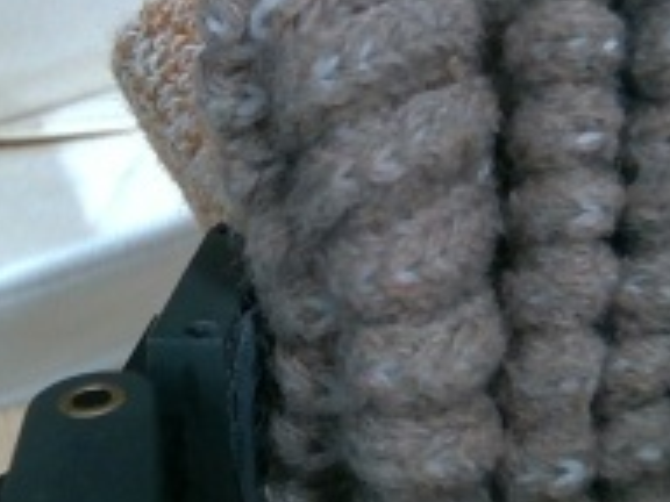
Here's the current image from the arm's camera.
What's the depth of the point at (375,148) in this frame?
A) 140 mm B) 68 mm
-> B
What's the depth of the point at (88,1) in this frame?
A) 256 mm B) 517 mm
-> A
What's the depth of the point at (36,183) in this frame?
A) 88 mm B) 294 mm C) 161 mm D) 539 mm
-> B
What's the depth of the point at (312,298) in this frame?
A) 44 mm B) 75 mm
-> B
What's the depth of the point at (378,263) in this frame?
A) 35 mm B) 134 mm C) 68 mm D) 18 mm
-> C
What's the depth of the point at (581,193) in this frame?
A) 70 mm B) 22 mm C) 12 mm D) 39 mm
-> A
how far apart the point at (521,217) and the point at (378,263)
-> 15 mm
